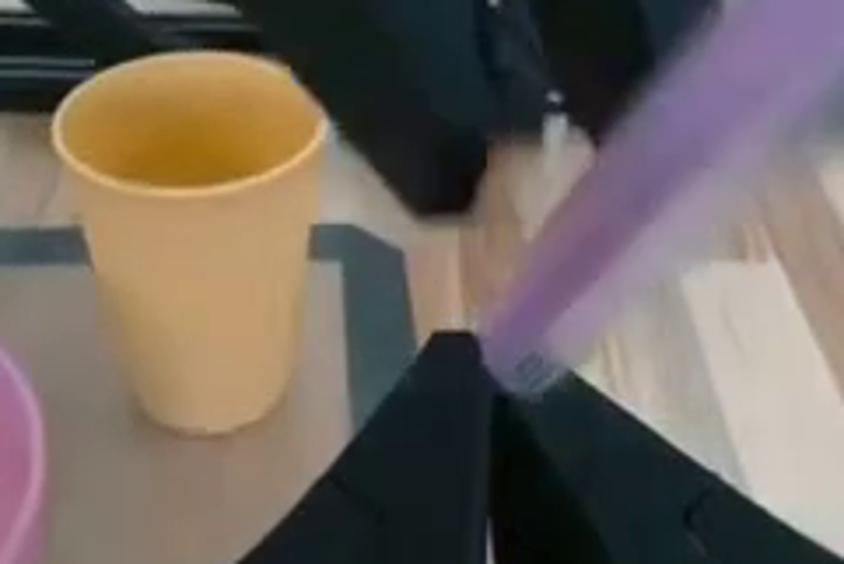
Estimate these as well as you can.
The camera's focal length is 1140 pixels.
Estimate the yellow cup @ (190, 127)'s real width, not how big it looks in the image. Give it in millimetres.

About 66 millimetres, judging by the image.

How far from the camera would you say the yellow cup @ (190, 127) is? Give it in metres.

It's 0.365 metres away.

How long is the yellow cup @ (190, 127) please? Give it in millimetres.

Somewhere around 118 millimetres.

